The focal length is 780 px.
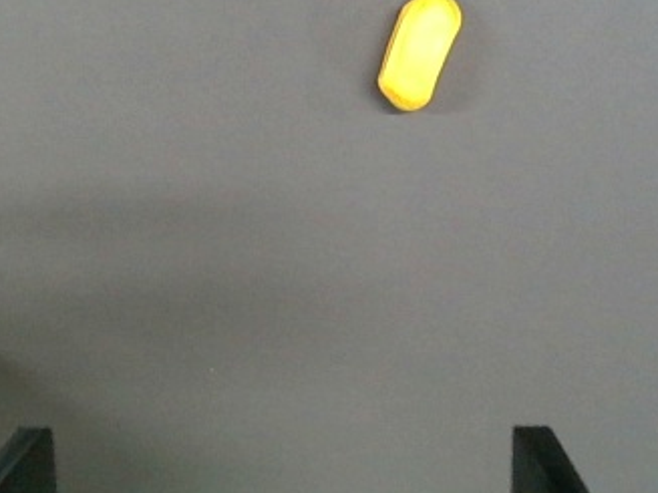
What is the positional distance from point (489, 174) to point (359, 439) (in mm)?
246

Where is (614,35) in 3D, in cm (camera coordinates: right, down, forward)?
(20.3, -15.0, 53.9)

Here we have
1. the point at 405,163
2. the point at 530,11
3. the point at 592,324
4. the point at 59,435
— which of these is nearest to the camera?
the point at 530,11

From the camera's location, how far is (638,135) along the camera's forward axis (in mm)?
564

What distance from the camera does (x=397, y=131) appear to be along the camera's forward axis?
1.856 feet

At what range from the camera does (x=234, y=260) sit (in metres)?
0.602

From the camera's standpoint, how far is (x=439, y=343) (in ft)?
2.045

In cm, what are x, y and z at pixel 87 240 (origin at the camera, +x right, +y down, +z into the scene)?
(-18.6, -0.5, 59.9)

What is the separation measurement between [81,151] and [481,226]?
1.005 feet

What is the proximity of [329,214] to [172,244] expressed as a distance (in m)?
0.123

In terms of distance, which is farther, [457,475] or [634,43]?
[457,475]

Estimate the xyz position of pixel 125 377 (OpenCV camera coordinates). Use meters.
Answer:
(-0.165, 0.105, 0.638)

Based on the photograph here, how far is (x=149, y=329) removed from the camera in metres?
0.624

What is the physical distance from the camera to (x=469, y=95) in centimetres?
55.5

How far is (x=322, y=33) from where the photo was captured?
542mm

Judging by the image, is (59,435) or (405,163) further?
(59,435)

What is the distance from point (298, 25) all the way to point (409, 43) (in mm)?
86

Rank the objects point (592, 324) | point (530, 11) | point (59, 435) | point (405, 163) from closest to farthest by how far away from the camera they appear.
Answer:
point (530, 11) → point (405, 163) → point (592, 324) → point (59, 435)

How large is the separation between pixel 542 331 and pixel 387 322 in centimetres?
12.2

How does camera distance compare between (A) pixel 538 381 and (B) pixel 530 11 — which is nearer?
(B) pixel 530 11

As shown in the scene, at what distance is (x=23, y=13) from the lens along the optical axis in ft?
1.772

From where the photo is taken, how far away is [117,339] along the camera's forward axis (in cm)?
62.7

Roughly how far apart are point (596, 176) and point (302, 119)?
0.222 metres
